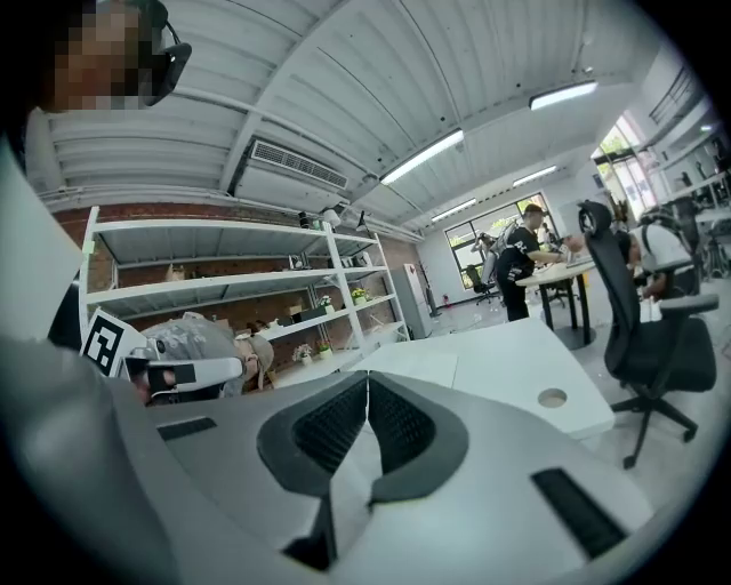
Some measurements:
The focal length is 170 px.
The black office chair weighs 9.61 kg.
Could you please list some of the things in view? In view are a gripper, a white table, a black office chair, white shelves, potted plants, ceiling lights, an air conditioning unit, windows and several people.
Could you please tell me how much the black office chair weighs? The black office chair weighs 9.61 kg.
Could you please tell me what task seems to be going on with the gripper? The gripper seems to be holding a thin, pale item between its jaws over a white table.
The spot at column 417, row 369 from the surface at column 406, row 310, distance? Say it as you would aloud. two hundred seventy-nine centimetres
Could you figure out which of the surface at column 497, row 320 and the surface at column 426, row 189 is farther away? the surface at column 426, row 189
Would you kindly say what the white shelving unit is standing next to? The white shelving unit is standing next to a brick wall.
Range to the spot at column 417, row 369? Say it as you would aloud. fifty-six centimetres
